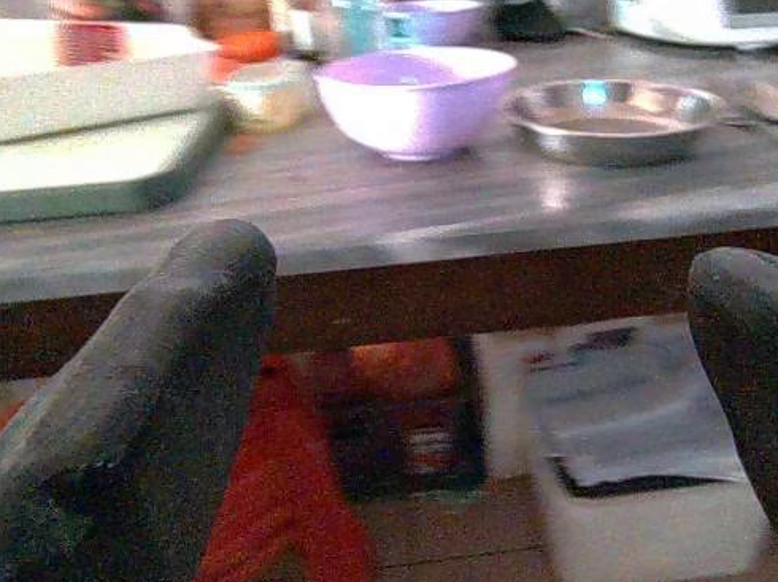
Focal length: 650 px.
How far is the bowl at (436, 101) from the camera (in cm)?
44.2
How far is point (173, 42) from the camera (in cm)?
55.2
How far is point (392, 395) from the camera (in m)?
1.008
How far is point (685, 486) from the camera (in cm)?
79.9
